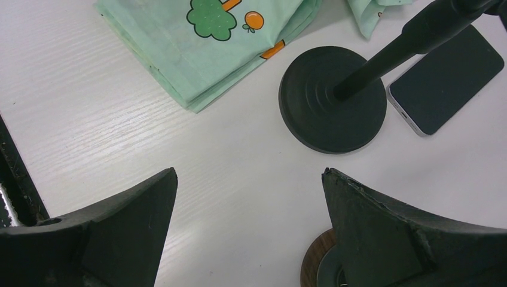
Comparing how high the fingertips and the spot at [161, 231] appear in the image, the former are higher.
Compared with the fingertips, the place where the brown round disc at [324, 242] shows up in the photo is lower.
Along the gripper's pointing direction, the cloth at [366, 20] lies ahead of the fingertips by 20.3 cm.
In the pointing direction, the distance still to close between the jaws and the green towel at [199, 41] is 15.5 cm.
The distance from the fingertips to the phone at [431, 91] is 25.1 cm.
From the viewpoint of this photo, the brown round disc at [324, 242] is 23.7 cm away.
